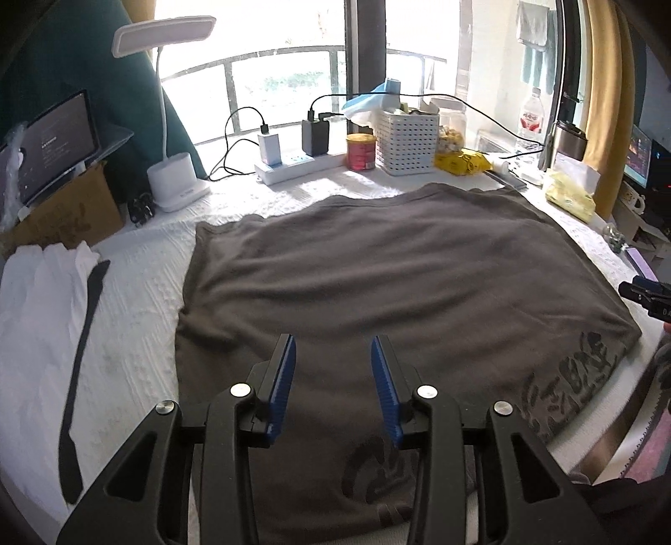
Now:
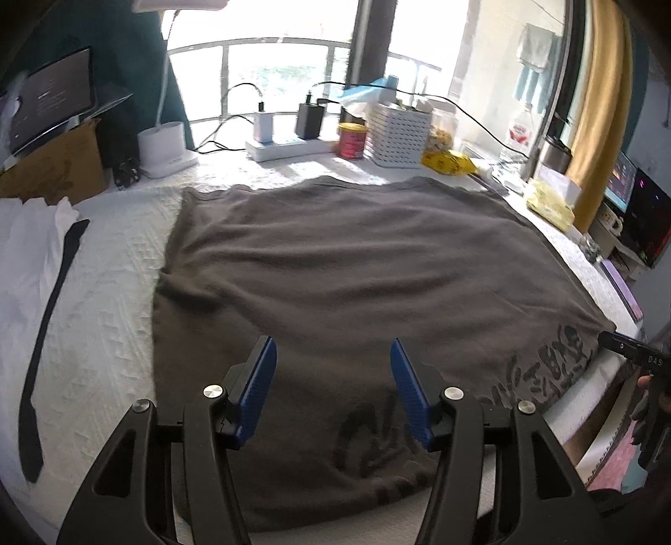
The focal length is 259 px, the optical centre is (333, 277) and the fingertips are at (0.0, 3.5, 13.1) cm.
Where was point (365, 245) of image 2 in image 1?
[377, 270]
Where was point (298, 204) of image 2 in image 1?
[309, 231]
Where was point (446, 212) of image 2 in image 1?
[461, 220]
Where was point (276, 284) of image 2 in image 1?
[289, 321]
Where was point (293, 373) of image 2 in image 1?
[304, 410]
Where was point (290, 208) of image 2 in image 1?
[301, 235]
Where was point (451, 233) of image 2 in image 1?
[467, 245]
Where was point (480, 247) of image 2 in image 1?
[498, 257]
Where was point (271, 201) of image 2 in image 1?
[282, 231]
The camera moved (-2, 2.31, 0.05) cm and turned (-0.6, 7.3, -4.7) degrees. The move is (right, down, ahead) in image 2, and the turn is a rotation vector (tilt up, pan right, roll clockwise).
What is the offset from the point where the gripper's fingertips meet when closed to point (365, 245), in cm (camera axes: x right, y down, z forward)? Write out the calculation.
Same point in image 1: (377, 270)
Lens distortion: small
Corrected for the turn = (377, 270) rotated by (0.6, -7.3, 4.7) degrees = (344, 270)
Parallax in y = 270 − 245 = 25 px
Pixels from centre = 270 − 277 = -7 px
Depth = (focal length × move down − pixels from centre × move ahead) / parallax = (259 × 2.31 − (-7) × 0.05) / 25 = (598.29 − (-0.35)) / 25 = 598.64 / 25 = 23.9 cm
Right of the camera = (x − centre x) × depth / focal length = (365 − 333) × 23.9 / 259 = 3.0 cm
Down from the camera = (y − centre y) × depth / focal length = (245 − 277) × 23.9 / 259 = -3.0 cm
From the fingertips = (right, down, depth) − fingertips = (3.0, -3.0, 23.9) − (0.0, 3.5, 13.1) = (3.0, -6.5, 10.8) cm
Is that point where the fingertips would close? no
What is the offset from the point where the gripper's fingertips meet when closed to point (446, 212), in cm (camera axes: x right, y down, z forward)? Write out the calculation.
Same point in image 1: (461, 220)
Lens distortion: too large to triangulate
Estimated depth ≈ 30.8 cm
Right of the camera ≈ 14.7 cm
Down from the camera ≈ -8.5 cm
From the fingertips = (right, down, depth) − fingertips = (14.7, -8.5, 30.8) − (0.0, 3.5, 13.1) = (14.7, -12.0, 17.7) cm
Is that point where the fingertips would close? no
